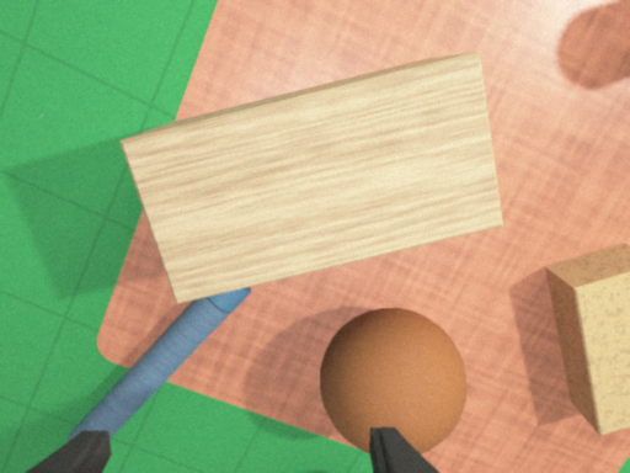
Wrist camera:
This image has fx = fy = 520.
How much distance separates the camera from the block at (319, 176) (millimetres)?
163 mm.
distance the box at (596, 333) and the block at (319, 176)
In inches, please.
6.1 in.
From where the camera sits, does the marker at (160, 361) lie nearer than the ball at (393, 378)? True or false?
False.
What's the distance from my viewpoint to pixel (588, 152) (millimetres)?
237 mm.
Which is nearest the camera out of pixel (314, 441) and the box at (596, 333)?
The box at (596, 333).
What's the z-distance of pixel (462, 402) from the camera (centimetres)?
21.3 cm.
